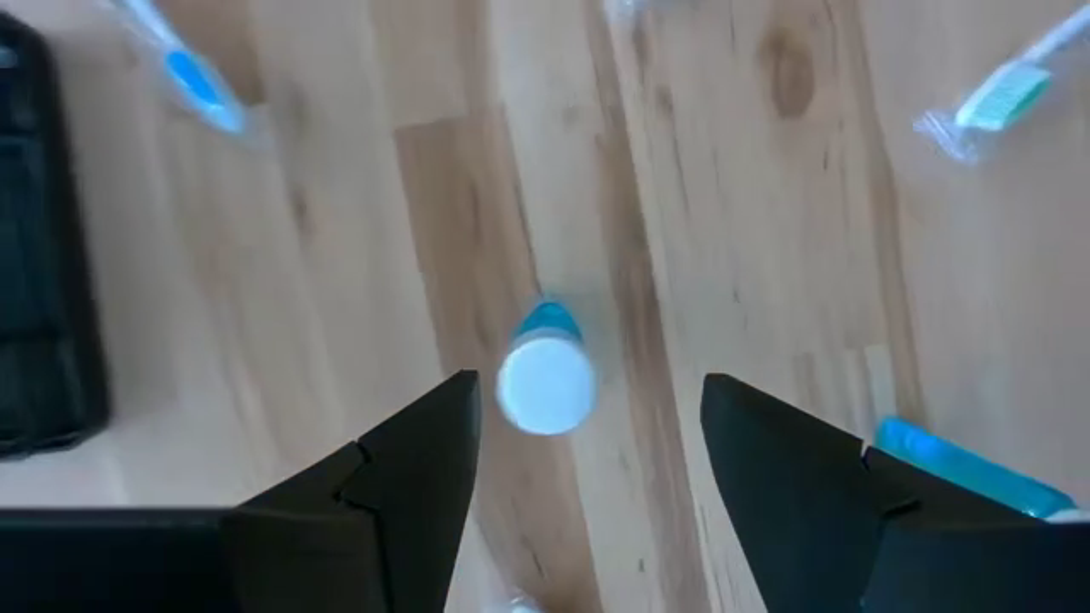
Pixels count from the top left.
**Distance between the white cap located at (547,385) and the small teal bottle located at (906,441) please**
I get 16.3 cm.

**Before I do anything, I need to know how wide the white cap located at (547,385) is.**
I'd say 2.2 cm.

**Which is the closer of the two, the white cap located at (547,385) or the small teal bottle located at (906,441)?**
The white cap is closer to the camera.

